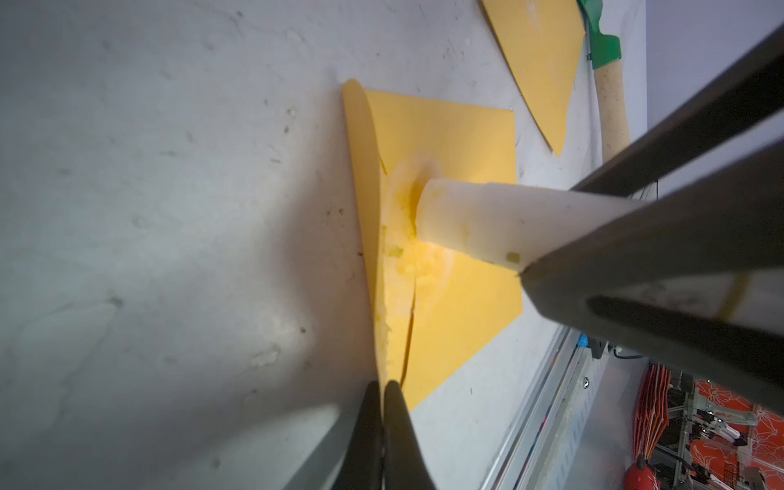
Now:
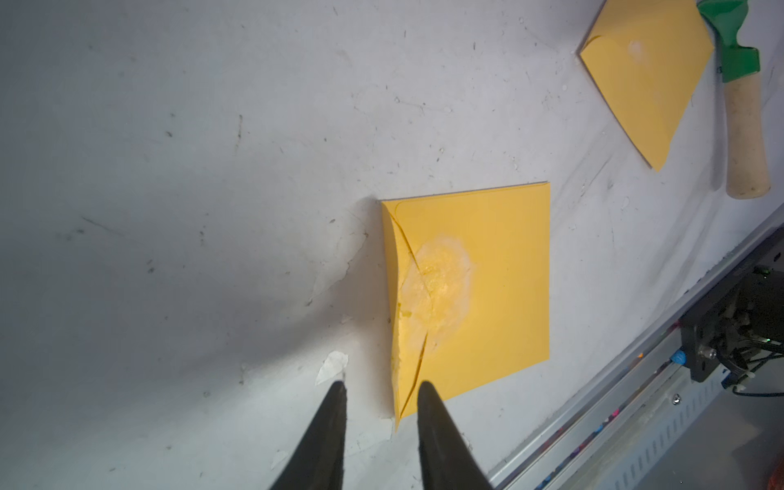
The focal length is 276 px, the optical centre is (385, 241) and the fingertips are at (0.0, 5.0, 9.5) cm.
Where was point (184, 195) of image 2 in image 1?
out of view
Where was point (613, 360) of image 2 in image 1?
[542, 360]
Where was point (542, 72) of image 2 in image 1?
[440, 13]
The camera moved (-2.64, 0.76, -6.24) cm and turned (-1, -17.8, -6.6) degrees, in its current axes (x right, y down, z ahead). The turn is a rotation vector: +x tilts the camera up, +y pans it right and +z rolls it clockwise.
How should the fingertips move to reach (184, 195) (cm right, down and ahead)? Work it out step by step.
In image 1: out of view, so can't triangulate
Estimated depth ≈ 10.3 cm
Right of the camera = (x − centre x) × depth / focal length = (184 − 385) × 10.3 / 276 = -7.5 cm
Down from the camera = (y − centre y) × depth / focal length = (195 − 241) × 10.3 / 276 = -1.7 cm
Offset = (right, down, depth) − fingertips = (-7.5, -1.7, 10.3) − (0.0, 5.0, 9.5) = (-7.5, -6.7, 0.8) cm
Between the fingers? no
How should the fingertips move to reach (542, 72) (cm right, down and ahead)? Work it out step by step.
In image 1: (440, 13)
Lens distortion: small
Without the rotation = (440, 13) rotated by (1, 17.8, 6.6) degrees = (572, -14)
Disparity in y = -14 − 72 = -86 px
Pixels from centre = -14 − 241 = -255 px
Depth = (focal length × move down − pixels from centre × move ahead) / disparity = (276 × 0.76 − (-255) × (-6.24)) / (-86) = (209.76 − 1591.2) / (-86) = -1381.44 / (-86) = 16.1 cm
Right of the camera ≈ 9.2 cm
Down from the camera ≈ -9.3 cm
Offset = (right, down, depth) − fingertips = (9.2, -9.3, 16.1) − (0.0, 5.0, 9.5) = (9.2, -14.3, 6.6) cm
Between the fingers? no
